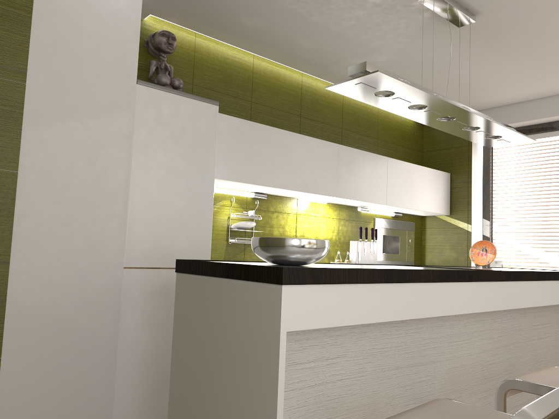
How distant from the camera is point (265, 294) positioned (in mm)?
1528

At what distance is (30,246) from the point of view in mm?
2249

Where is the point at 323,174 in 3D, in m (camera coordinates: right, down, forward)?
(0.34, -0.27, 3.75)

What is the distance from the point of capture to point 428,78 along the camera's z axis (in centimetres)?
401

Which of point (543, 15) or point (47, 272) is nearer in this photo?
point (47, 272)

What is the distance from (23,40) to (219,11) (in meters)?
1.21

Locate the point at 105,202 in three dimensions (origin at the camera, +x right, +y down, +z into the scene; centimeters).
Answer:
(-90, -4, 249)

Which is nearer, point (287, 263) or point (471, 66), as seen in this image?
point (287, 263)

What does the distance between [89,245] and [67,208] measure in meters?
0.21

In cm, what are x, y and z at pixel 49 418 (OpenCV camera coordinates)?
(-108, 98, 227)

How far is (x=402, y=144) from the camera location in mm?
5026

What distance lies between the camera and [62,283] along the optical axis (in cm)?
234

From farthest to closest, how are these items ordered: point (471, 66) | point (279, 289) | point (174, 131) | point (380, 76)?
point (471, 66) > point (174, 131) > point (380, 76) > point (279, 289)

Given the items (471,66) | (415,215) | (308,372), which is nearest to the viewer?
(308,372)

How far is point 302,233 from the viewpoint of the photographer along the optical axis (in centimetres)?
403

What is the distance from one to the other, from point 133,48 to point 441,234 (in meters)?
3.62

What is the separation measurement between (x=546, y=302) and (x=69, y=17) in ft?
9.84

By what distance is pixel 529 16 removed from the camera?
9.61 feet

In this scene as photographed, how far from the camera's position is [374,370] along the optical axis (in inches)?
81.3

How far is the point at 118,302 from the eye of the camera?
2512mm

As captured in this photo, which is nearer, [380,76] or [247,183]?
[380,76]

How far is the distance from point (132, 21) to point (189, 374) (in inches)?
74.1

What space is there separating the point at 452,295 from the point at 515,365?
121cm
